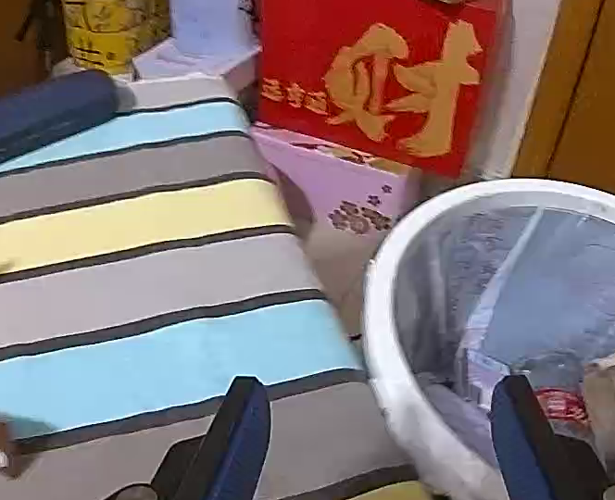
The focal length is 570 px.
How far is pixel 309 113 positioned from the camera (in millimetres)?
1009

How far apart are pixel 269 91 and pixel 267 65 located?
0.05 meters

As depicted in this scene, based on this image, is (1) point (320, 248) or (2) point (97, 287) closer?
(2) point (97, 287)

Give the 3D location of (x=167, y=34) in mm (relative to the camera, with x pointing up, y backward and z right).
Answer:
(435, -1087, -297)

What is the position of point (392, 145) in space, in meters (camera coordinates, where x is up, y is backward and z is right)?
(0.181, -0.974, 0.146)

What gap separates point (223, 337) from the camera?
0.854ft

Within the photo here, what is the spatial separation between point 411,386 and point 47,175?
0.872 ft

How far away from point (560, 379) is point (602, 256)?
0.09 meters

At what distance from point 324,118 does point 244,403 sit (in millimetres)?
934

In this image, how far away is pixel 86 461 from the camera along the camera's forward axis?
0.21 m

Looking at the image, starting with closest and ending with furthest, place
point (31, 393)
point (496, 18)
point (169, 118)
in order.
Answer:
point (31, 393) < point (169, 118) < point (496, 18)

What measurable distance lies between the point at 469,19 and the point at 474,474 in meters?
0.73

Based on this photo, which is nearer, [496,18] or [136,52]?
[496,18]

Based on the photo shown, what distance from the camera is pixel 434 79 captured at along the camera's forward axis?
859 millimetres

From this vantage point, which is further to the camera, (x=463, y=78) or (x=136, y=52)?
(x=136, y=52)

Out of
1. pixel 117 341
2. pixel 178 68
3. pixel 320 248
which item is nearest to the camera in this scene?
pixel 117 341

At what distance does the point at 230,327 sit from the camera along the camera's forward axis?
0.27 m

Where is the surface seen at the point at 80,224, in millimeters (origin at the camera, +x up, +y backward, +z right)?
(14, -314, -133)

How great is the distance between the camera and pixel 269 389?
0.788 ft

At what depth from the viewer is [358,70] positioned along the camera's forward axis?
911 mm

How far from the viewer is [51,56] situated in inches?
42.24

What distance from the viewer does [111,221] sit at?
317mm

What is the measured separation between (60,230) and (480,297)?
0.937 ft
